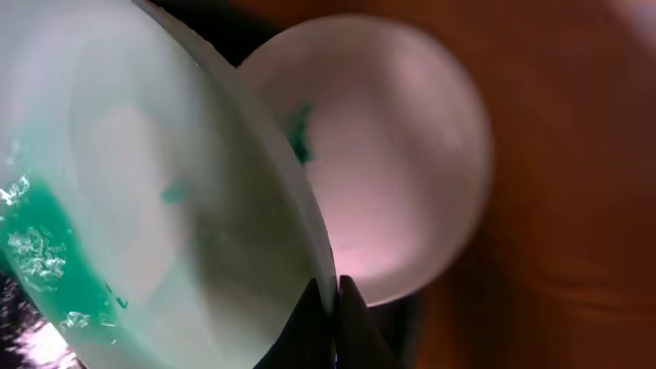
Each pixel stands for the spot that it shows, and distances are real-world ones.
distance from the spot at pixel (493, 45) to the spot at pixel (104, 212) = 0.339 meters
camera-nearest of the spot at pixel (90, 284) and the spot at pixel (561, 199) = the spot at pixel (90, 284)
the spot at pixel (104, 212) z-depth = 0.137 meters
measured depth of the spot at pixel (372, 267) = 0.239 meters
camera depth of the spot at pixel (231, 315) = 0.121 meters
